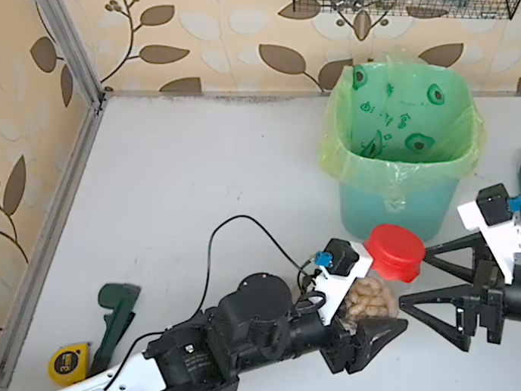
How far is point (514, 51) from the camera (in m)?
1.17
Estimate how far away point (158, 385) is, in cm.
53.1
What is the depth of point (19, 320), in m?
0.95
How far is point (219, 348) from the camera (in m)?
0.58
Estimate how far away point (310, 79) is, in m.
1.23
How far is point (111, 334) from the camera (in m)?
0.88
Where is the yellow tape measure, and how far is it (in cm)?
(68, 363), 84.2 cm
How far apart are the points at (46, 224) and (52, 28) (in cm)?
38.5
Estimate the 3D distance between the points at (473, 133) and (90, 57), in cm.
83.2
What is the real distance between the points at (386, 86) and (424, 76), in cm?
6.6
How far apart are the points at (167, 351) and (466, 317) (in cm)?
29.6
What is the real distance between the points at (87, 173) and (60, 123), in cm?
11.0
